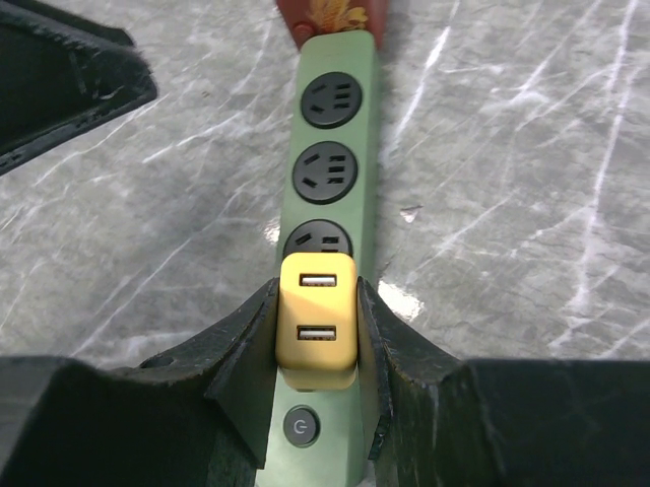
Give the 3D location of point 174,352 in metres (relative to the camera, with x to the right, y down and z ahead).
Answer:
(-0.031, 0.022, 0.078)

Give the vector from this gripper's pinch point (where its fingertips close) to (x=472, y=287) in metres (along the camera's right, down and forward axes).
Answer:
(0.077, 0.005, 0.055)

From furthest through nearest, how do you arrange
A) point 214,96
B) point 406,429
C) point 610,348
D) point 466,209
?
point 214,96 > point 466,209 > point 610,348 > point 406,429

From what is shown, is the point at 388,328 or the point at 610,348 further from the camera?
the point at 610,348

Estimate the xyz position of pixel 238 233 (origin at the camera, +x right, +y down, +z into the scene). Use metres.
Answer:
(-0.059, -0.005, 0.250)

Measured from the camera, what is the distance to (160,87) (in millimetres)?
306

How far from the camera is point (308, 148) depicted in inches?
8.54

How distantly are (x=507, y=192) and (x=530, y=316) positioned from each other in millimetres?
66

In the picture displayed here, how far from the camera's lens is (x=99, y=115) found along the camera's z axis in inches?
4.19

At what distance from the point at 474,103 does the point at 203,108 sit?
186mm

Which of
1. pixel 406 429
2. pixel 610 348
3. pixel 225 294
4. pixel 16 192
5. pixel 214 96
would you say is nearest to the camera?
pixel 406 429

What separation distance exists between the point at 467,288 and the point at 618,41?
0.16 meters

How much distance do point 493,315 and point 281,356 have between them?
0.489ft

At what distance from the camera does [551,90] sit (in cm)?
22.2

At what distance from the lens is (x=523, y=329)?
19.2 centimetres

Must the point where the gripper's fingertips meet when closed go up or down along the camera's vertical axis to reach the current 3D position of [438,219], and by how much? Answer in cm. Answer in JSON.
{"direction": "up", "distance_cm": 3.0}

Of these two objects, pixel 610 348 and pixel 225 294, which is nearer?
pixel 610 348

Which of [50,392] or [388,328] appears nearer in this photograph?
[50,392]

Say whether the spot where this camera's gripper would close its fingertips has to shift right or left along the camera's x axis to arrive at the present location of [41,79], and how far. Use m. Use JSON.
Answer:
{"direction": "left", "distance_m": 0.067}

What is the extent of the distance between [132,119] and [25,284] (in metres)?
0.14

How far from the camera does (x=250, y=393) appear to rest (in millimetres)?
43

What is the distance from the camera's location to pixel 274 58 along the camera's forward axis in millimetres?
284

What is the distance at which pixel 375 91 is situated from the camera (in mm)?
230

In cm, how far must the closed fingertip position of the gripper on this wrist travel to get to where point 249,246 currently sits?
10.8

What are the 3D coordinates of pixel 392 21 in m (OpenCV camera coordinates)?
(0.040, -0.147, 0.265)

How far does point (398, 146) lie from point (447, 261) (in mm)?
75

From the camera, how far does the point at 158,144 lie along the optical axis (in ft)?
0.95
